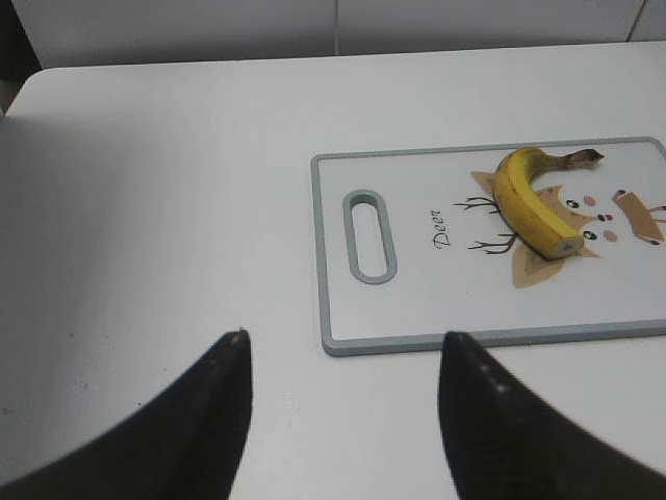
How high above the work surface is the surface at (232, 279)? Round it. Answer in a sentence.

It's 0 in up.

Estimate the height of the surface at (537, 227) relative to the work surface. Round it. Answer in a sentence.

It's 1 in up.

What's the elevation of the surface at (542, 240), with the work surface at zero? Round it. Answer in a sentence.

Its height is 1 in.

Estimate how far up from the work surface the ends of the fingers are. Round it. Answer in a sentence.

I'd estimate 9 in.

